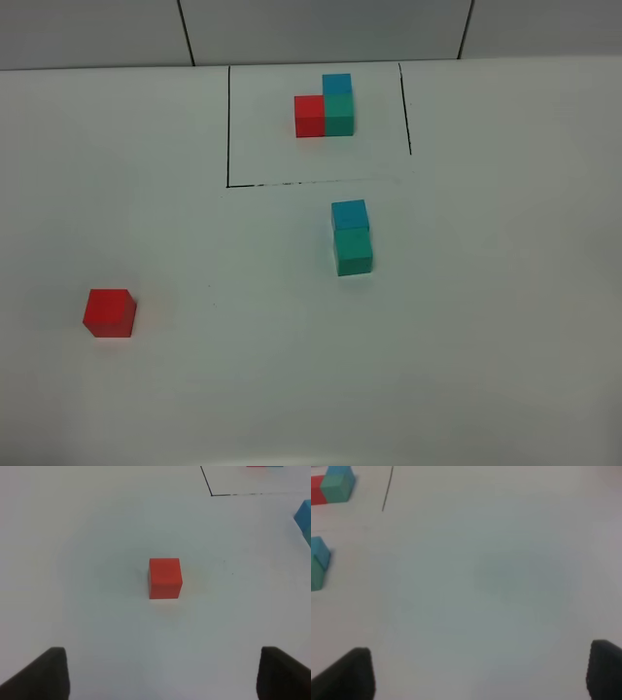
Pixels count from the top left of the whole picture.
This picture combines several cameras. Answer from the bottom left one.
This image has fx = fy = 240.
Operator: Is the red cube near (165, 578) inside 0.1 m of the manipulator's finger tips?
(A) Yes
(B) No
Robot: B
